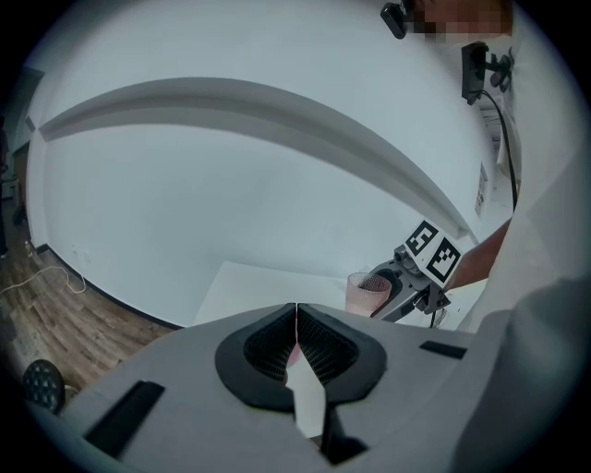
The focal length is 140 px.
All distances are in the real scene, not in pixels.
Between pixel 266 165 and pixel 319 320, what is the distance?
0.61m

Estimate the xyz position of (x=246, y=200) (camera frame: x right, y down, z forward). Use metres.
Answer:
(-0.220, -0.159, 0.577)

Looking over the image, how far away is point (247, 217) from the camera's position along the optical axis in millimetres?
598

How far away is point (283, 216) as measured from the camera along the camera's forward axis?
0.63 meters

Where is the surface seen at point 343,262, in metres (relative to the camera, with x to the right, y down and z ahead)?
(0.263, 0.150, 0.761)

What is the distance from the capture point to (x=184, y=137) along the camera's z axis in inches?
17.35

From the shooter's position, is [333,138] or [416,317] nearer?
[333,138]

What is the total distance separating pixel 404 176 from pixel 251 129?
879mm

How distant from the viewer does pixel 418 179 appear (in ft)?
2.12

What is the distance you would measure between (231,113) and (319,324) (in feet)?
2.50

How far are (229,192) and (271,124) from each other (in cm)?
35.2

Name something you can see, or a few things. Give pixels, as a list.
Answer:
- cup (368,289)

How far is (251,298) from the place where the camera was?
0.43 meters

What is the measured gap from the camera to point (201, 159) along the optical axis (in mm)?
490

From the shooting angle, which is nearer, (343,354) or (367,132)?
(343,354)

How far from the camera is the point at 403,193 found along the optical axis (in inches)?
28.27

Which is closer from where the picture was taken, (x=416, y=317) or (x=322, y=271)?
(x=322, y=271)

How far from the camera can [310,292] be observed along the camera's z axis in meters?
0.56
